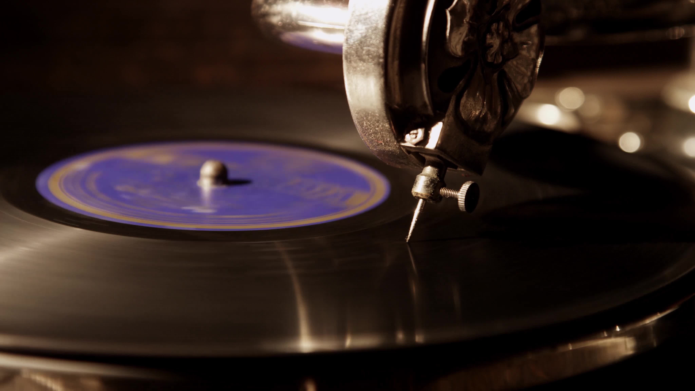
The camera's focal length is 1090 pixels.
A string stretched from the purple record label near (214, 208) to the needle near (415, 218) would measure 2 inches.
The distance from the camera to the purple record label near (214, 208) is 10 inches.
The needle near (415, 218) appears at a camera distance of 9 inches.
